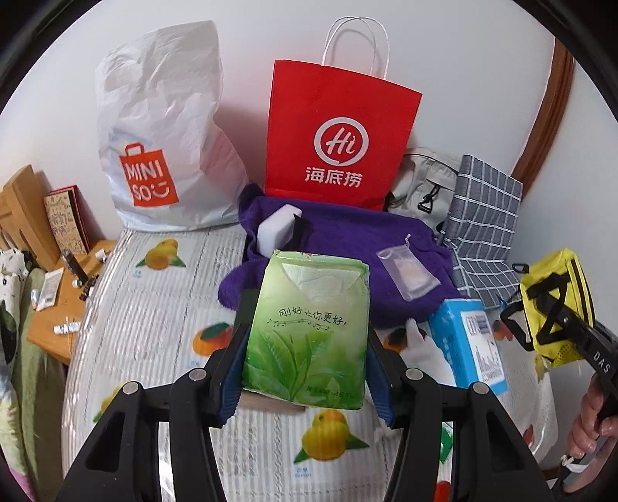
Query: How broad is the green tissue pack at 308,337, in mm? Answer in JSON.
Result: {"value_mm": 51}
Query: how far between the red paper bag at 340,128 and the purple towel at 338,231
Give it in mm. Answer in JSON.
Result: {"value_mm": 182}
Query: I'm trying to figure out if the green tissue pack at 308,337 or the purple towel at 338,231 is closer to the camera. Which? Answer in JSON.
Result: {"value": "green tissue pack"}
Query: Which sits closer to the camera, the red paper bag at 340,128 or the blue tissue box at 460,326, in this frame? Answer in JSON.
Result: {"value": "blue tissue box"}
